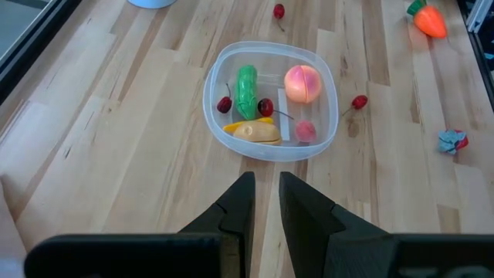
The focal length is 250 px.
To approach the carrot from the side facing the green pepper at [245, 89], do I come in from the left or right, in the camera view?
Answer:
left
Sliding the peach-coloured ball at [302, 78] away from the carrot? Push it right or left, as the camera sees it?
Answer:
left
